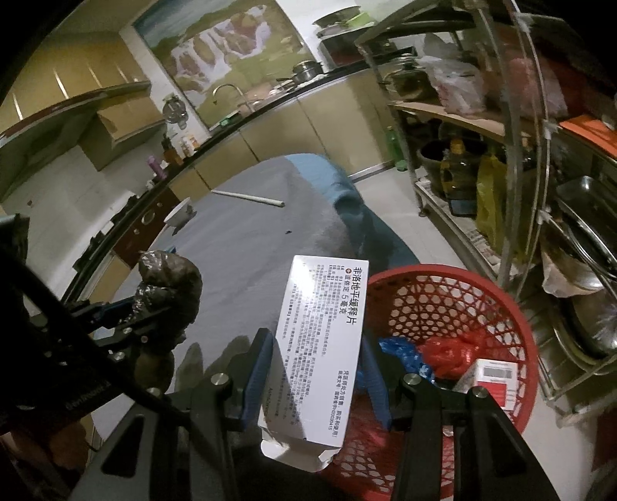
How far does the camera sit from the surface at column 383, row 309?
0.285 metres from the camera.
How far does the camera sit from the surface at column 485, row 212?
0.525 metres from the camera.
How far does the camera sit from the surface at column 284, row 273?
0.255 metres from the camera.
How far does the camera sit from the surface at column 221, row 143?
1.324 metres from the camera.
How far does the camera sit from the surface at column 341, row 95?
1.150 metres from the camera.
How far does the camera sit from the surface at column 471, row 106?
0.346 metres from the camera.
